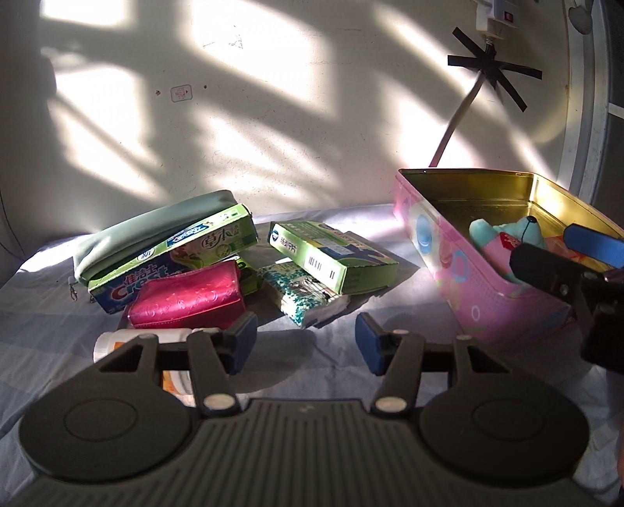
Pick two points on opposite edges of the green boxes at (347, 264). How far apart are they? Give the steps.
Real span ~ 13.3 cm
Opposite edges: (281, 222), (384, 288)
Span in the image = sqrt((384 - 281)**2 + (288 - 222)**2) = 122 px
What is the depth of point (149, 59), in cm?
32.5
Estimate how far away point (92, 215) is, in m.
0.457
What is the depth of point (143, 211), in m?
0.464
